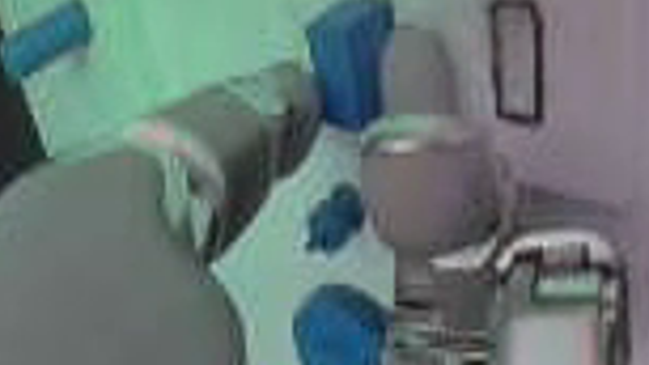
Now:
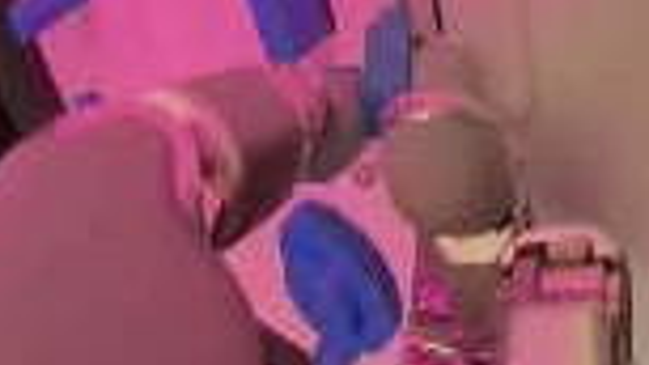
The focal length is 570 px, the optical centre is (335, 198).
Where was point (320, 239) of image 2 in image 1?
[339, 323]
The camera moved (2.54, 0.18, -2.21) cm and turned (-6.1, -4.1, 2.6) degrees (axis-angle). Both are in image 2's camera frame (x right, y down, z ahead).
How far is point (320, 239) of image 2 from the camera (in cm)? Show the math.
In image 1: (339, 323)
Lens distortion: too large to triangulate
Depth: about 22.0 cm
